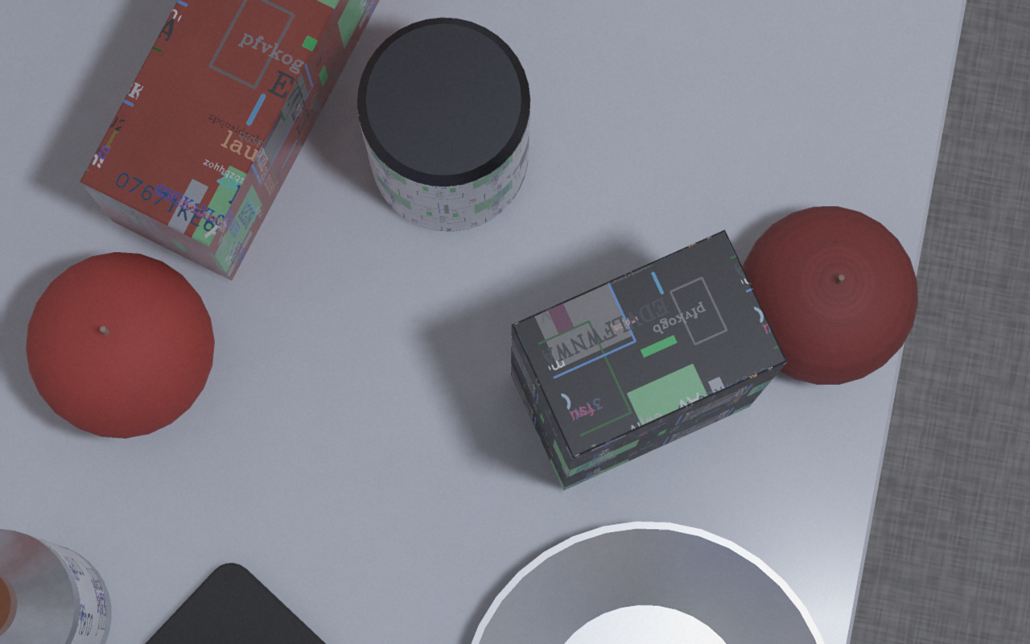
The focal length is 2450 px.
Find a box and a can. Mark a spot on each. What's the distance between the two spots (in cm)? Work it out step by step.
Box: pixel (644, 359), depth: about 97.8 cm
Can: pixel (446, 122), depth: about 103.9 cm
Offset across the image: about 12.8 cm
Depth offset = 103.9 - 97.8 = 6.1 cm
Total distance = sqrt(offset across the image^2 + depth offset^2) = sqrt(12.8^2 + 6.1^2) = 14.2 cm
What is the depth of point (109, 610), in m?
1.110
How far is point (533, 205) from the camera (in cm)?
114.6
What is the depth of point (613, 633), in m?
1.112
